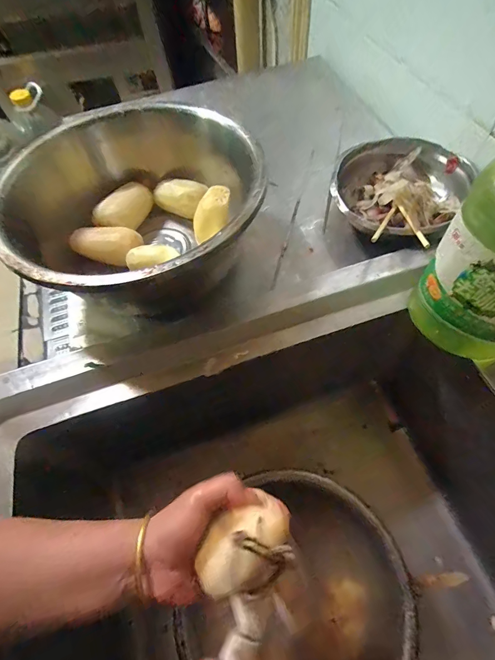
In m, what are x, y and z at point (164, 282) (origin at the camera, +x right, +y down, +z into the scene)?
(-0.103, -0.059, 0.425)

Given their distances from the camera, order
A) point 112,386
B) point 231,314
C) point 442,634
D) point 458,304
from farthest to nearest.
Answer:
point 442,634 > point 231,314 > point 112,386 > point 458,304

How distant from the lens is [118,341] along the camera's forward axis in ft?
1.32

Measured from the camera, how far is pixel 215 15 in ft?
5.15

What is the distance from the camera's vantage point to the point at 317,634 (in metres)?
0.42

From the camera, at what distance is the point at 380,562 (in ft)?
1.41

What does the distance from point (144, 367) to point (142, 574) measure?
19.9cm

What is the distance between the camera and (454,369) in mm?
444

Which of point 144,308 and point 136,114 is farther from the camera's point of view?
point 136,114

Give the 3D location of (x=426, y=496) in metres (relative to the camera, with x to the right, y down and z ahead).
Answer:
(0.289, 0.269, 0.552)

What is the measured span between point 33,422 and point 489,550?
642 millimetres

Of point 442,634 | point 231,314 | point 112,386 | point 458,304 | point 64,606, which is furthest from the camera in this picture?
point 442,634

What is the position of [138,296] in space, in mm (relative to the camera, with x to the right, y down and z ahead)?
(-135, -42, 425)

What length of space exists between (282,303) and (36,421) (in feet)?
1.02

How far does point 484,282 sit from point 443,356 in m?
0.18

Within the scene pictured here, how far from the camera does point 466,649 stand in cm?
45.7

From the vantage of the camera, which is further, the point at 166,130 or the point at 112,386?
the point at 166,130

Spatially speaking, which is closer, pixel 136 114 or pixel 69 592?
pixel 69 592

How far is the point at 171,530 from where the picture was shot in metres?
0.28

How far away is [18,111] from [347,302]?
167.6cm

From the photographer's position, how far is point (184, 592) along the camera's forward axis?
10.75 inches

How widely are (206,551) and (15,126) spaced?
1.86m

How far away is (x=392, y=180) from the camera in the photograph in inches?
19.22
